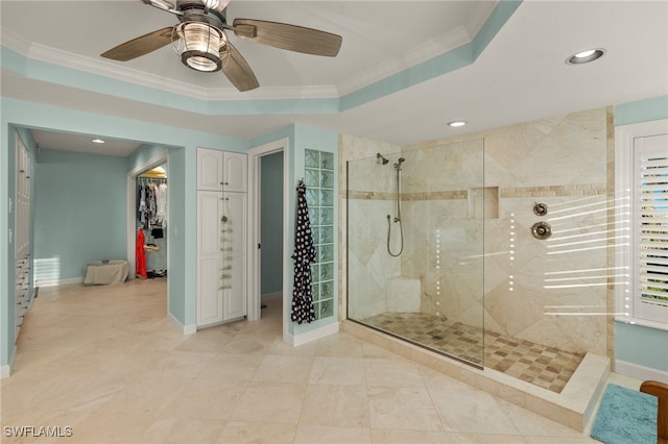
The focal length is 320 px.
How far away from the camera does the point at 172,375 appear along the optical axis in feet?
8.61

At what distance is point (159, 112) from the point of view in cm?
289

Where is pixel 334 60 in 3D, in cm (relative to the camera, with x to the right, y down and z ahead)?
(0, -119, 235)

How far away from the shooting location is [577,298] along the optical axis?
2.86 metres

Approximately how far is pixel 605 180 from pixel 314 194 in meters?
2.61

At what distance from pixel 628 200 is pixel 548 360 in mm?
1486

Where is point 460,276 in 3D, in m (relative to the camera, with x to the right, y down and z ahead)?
(1.30, 0.56, 3.24)

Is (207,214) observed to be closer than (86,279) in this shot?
Yes

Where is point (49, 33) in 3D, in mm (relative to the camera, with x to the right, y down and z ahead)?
(-1817, -1203, 2027)

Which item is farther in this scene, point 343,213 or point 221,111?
point 343,213

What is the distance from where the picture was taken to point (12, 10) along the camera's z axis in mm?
1795

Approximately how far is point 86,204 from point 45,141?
142cm

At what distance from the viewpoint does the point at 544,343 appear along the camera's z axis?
3033 millimetres

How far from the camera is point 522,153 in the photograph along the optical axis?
3.16 m

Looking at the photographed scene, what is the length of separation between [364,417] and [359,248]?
195 cm

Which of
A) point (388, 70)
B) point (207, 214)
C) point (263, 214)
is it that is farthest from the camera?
point (263, 214)

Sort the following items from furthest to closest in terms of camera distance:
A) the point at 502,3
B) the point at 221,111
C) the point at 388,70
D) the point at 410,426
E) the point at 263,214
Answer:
1. the point at 263,214
2. the point at 221,111
3. the point at 388,70
4. the point at 410,426
5. the point at 502,3

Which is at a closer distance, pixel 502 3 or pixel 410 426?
pixel 502 3

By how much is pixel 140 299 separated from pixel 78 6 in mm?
4273

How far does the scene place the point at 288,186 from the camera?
3305 millimetres

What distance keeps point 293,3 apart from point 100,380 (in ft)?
10.1

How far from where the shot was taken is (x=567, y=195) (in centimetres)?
289

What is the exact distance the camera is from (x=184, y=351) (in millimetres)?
3076
